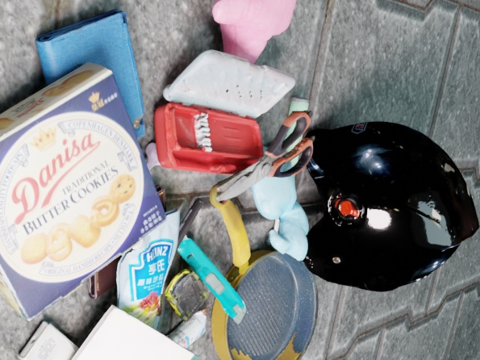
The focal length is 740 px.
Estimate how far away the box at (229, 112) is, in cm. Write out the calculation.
Edges: (227, 53), (189, 171)
Physical size ≈ 14.9 cm
Size in pixels = √((227 − 189)² + (171 − 53)²) = 124 px
Distance = focal length × physical size ÷ size in pixels = 740 × 14.9 ÷ 124 = 88.9 cm
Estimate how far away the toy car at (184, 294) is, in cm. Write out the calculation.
Edges: (176, 274), (199, 311)
Physical size ≈ 5.6 cm
Size in pixels = √((199 − 176)² + (311 − 274)²) = 44 px
Distance = focal length × physical size ÷ size in pixels = 740 × 5.6 ÷ 44 = 94.2 cm
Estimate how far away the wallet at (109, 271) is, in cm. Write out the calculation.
Edges: (166, 193), (91, 298)
Physical size ≈ 14.7 cm
Size in pixels = √((166 − 91)² + (298 − 193)²) = 129 px
Distance = focal length × physical size ÷ size in pixels = 740 × 14.7 ÷ 129 = 84.3 cm
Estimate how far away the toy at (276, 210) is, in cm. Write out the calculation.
Edges: (272, 177), (297, 260)
Physical size ≈ 11.9 cm
Size in pixels = √((297 − 272)² + (260 − 177)²) = 87 px
Distance = focal length × physical size ÷ size in pixels = 740 × 11.9 ÷ 87 = 101.2 cm
